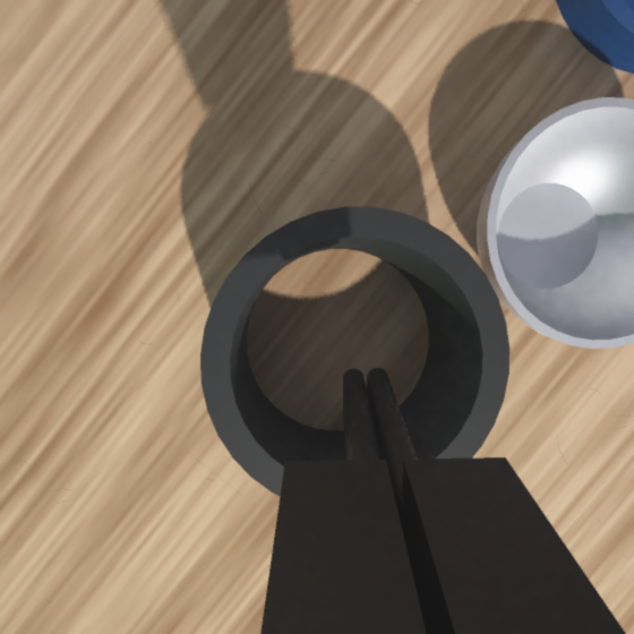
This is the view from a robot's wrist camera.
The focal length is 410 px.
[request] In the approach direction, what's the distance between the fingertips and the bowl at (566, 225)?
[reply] 2.8 in
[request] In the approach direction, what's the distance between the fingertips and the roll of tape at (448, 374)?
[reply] 1.4 in
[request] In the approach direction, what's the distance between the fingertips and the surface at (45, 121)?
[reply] 2.6 in
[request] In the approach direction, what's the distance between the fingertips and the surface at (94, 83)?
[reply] 2.8 in
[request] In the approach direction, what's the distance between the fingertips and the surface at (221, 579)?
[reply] 1.3 in
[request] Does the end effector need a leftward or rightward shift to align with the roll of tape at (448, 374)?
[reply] Right
